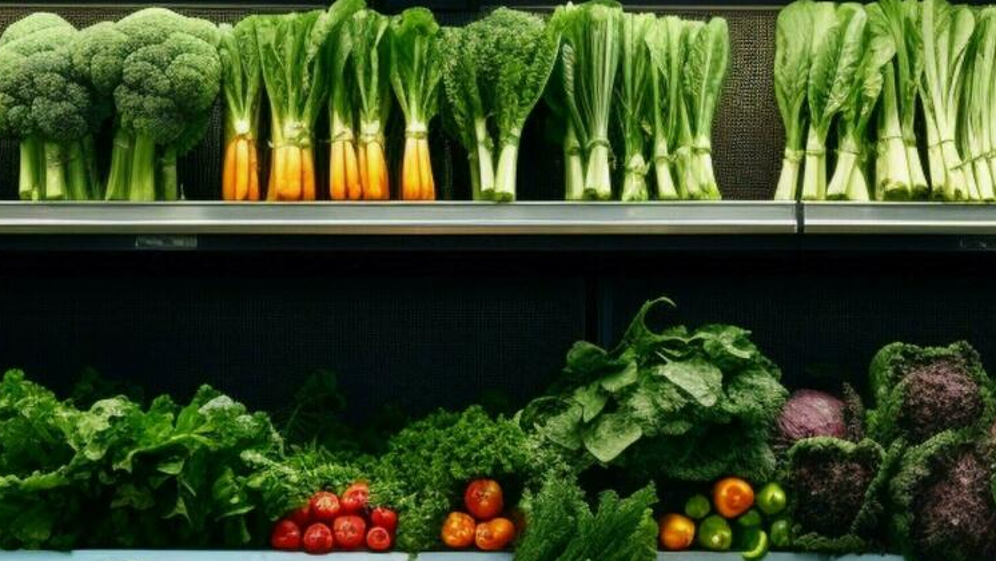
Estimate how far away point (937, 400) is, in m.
4.164
